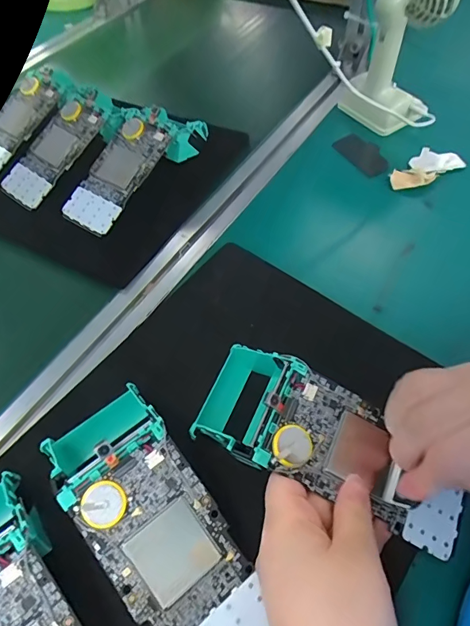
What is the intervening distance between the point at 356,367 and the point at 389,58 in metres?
0.33

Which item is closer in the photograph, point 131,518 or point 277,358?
point 131,518

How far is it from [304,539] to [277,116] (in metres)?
0.89

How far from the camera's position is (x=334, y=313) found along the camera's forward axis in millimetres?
350

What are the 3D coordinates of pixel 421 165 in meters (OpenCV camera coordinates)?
(0.199, -0.157, 0.447)

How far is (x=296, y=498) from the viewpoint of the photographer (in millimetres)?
228

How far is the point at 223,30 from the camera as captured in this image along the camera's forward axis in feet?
2.61

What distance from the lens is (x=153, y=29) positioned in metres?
0.72

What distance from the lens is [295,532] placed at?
208 millimetres

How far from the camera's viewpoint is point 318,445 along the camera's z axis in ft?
0.84

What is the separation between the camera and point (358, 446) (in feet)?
0.90

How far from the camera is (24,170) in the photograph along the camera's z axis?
452 mm

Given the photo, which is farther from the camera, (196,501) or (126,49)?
(126,49)

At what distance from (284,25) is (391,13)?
1.282 ft

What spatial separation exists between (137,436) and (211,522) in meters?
0.07

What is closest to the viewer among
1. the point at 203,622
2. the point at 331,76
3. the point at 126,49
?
the point at 203,622

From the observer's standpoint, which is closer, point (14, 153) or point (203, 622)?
point (203, 622)

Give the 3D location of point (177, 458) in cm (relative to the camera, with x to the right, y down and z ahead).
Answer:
(-3.4, 8.7, 24.9)

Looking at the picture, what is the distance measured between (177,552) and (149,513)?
27 mm

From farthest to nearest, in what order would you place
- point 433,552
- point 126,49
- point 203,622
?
point 126,49, point 433,552, point 203,622

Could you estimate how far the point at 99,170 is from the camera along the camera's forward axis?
1.417 feet

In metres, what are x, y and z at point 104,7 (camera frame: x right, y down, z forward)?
(-0.212, -0.496, 0.673)

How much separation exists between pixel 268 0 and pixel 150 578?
82.8 centimetres
